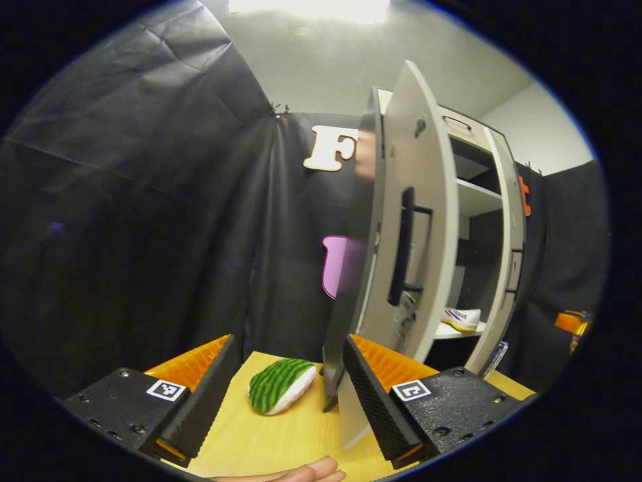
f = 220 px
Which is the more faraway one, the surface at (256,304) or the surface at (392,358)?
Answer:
surface at (256,304)
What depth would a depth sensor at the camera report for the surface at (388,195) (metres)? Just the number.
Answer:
0.396
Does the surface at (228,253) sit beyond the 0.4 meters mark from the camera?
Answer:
Yes
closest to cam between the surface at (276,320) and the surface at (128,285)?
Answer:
surface at (128,285)
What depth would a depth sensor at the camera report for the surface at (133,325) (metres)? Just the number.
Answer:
0.303
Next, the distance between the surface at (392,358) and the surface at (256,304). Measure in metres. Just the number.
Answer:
0.872
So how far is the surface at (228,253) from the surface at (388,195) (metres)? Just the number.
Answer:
0.605
